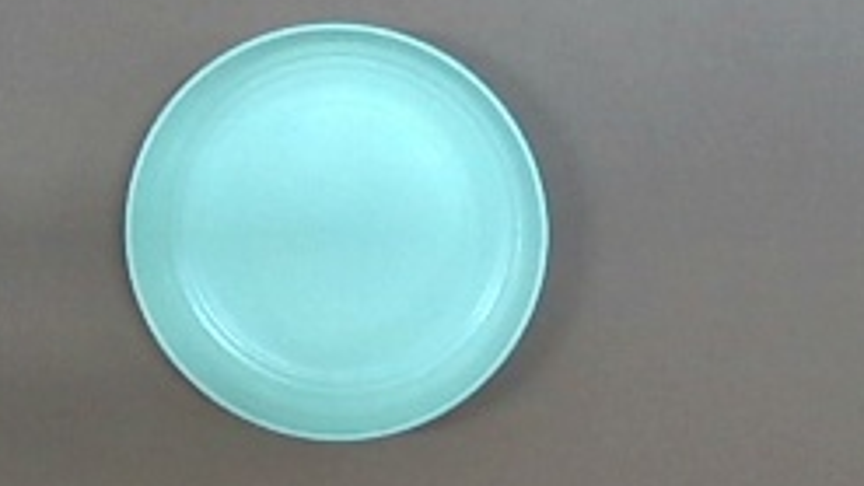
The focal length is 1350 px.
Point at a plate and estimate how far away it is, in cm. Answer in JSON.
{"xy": [337, 222], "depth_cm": 64.5}
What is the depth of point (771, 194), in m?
0.656
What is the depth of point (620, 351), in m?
0.664
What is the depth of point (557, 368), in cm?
66.5
